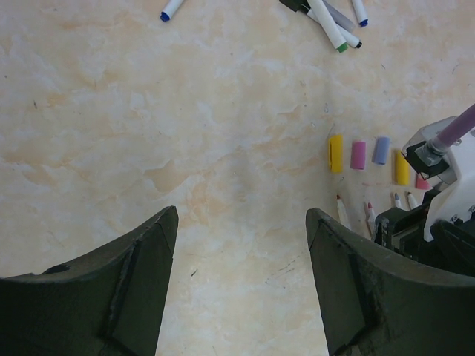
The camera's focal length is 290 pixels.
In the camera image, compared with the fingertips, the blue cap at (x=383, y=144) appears higher.
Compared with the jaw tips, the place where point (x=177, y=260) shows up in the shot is lower.
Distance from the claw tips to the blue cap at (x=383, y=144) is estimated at 247 millimetres.
